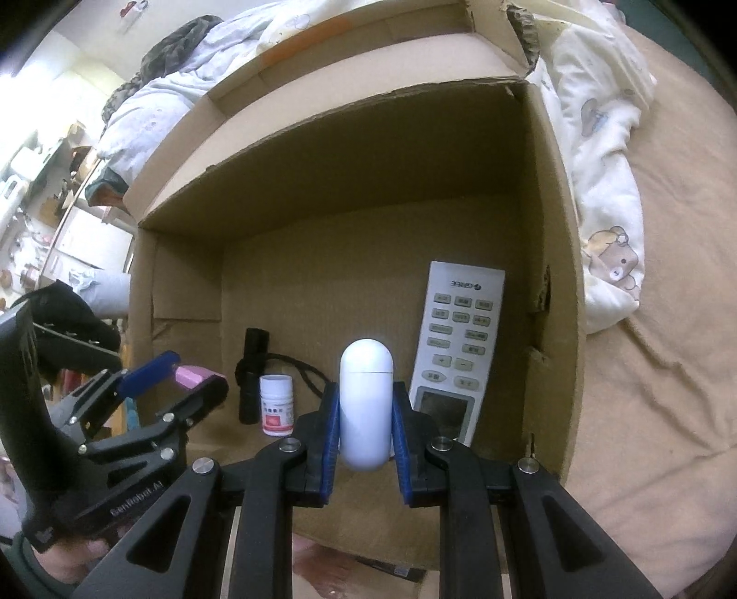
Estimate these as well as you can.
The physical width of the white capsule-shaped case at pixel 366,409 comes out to 20 mm.
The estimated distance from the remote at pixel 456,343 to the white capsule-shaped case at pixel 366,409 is 74 mm.
